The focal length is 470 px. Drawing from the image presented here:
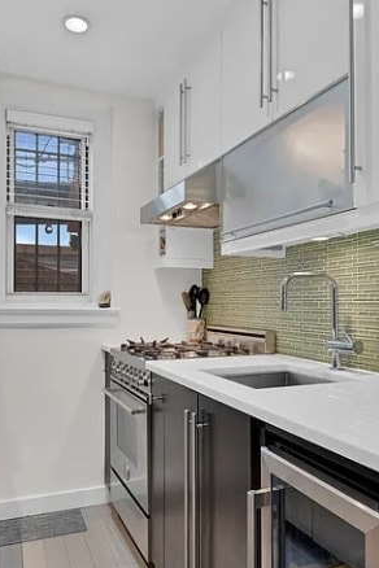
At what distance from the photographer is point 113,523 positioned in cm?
255

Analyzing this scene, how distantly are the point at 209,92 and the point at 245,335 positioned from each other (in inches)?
48.5

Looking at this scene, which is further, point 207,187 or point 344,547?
point 207,187

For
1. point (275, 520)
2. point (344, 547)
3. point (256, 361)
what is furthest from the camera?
point (256, 361)

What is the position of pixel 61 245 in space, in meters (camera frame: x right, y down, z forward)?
(-0.81, -0.24, 2.97)

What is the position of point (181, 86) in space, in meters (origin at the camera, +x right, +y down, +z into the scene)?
(-0.05, -1.06, 2.57)

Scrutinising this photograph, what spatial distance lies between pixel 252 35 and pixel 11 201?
1.67 metres

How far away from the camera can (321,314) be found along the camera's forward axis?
2044mm

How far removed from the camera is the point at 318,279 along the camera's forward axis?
6.75 feet

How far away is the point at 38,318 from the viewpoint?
8.81 ft

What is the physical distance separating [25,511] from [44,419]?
0.52 m

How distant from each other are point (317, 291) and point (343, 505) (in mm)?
1277

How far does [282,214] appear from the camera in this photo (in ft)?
5.57

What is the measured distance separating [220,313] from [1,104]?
1.78 m

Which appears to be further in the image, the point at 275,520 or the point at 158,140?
the point at 158,140

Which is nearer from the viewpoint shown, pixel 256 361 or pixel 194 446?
pixel 194 446

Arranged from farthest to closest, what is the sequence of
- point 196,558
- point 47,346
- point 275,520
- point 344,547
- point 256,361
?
point 47,346
point 256,361
point 196,558
point 275,520
point 344,547

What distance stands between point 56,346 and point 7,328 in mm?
296

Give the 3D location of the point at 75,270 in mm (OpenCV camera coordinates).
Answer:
(-727, -83, 2998)

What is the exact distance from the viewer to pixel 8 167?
111 inches

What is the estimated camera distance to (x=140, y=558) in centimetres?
218

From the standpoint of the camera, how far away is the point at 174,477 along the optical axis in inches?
69.2

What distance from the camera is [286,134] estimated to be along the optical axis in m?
1.67
